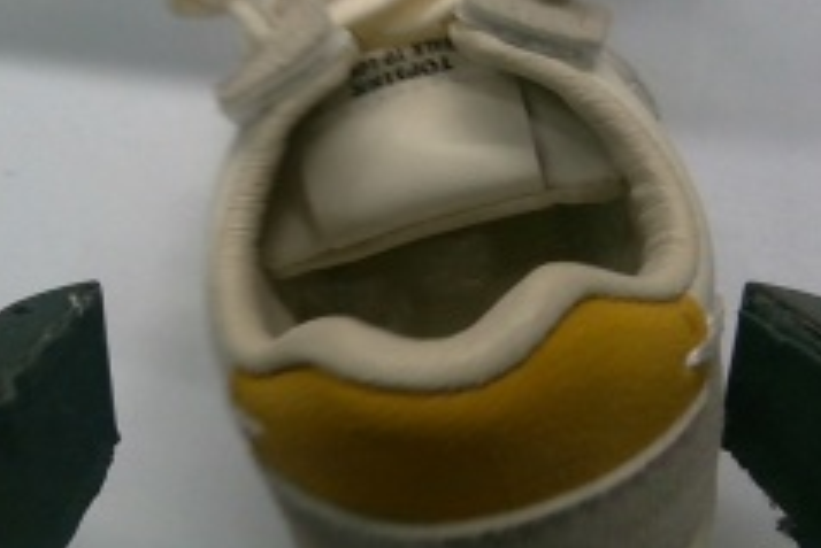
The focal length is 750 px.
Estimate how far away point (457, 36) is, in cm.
9.7
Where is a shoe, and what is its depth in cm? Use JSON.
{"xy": [419, 12], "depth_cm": 10.5}
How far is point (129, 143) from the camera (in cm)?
19.3
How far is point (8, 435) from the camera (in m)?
0.070
